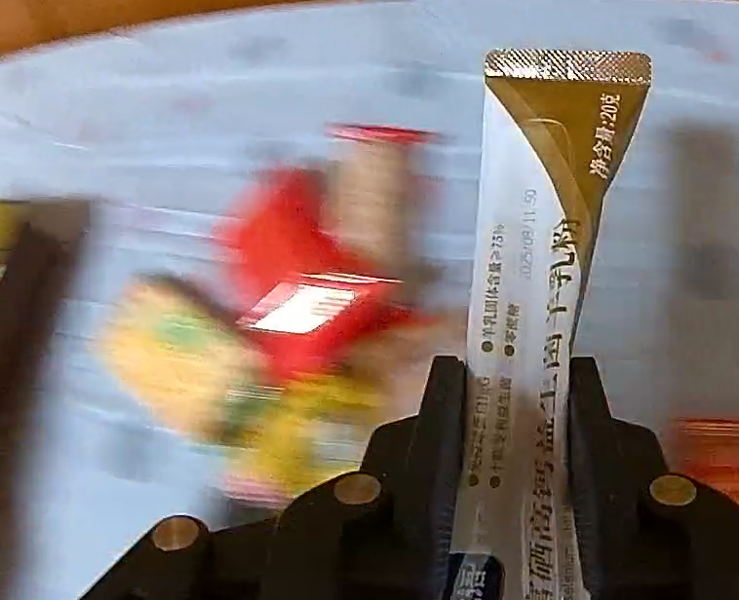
### closest to cam between point x=229, y=506 and point x=106, y=303? Answer in a sentence.
Point x=229, y=506 and point x=106, y=303 differ in depth, and the closer of them is point x=229, y=506.

### For the log: distance between point x=229, y=506 and point x=396, y=218? Measure in cm. Answer in a sentence.
In the real scene, point x=229, y=506 and point x=396, y=218 are separated by 15.5 centimeters, point to point.

### camera distance: point x=396, y=218 less than point x=550, y=471? Write 1 for yes and 0 for no.
0

### Give me the range from the camera to point x=88, y=437. Measure in cm. Answer in a sentence.
The camera sees point x=88, y=437 at a depth of 28.3 centimeters.

### Depth reading at point x=396, y=234? Measure in cm. Answer in a sentence.
From the viewpoint of this photo, point x=396, y=234 is 28.5 centimeters away.

### Estimate how far from the lens point x=47, y=395 is. Measure in cm. Answer in a sentence.
Looking through the camera, point x=47, y=395 is about 30.3 centimeters away.

### What is the Euclidean distance between point x=88, y=437 and point x=47, y=395? Measure in cm. Answer in a sentence.
Point x=47, y=395 lies at a distance from point x=88, y=437 of about 4.4 centimeters.

